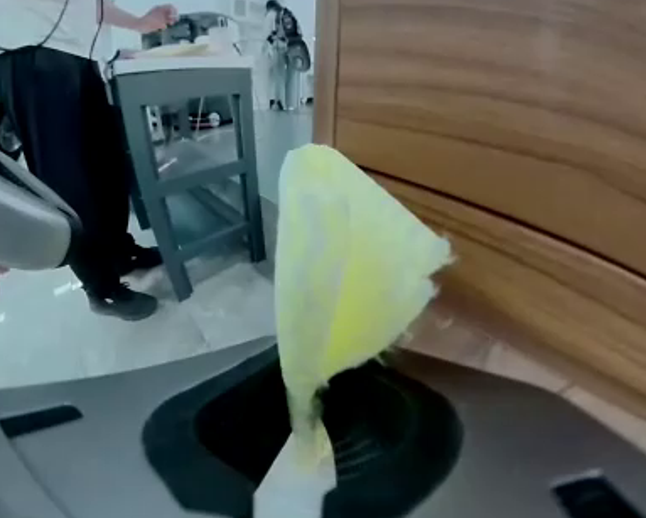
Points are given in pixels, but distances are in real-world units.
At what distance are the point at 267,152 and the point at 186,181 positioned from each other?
0.777m

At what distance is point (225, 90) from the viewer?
607mm

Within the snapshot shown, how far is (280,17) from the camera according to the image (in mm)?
2138

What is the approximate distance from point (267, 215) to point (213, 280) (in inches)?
13.25

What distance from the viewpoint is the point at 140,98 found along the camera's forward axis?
465 millimetres

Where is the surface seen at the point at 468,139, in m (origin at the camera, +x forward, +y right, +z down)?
(0.061, 0.042, -0.032)

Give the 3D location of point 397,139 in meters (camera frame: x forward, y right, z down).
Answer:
(0.076, 0.025, -0.039)

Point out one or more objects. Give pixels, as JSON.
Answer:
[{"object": "person", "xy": [71, 26]}]

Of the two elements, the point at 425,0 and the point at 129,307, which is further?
the point at 129,307

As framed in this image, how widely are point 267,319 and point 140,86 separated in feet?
2.543

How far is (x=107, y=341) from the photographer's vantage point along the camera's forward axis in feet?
2.301

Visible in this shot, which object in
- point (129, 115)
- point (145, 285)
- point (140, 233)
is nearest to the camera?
point (129, 115)

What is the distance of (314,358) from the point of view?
0.089m

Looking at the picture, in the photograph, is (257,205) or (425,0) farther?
(257,205)

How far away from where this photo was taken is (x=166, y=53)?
1.452ft

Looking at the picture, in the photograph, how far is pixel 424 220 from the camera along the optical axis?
0.282ft

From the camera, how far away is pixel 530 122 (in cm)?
4.8

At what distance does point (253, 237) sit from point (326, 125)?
3.053ft
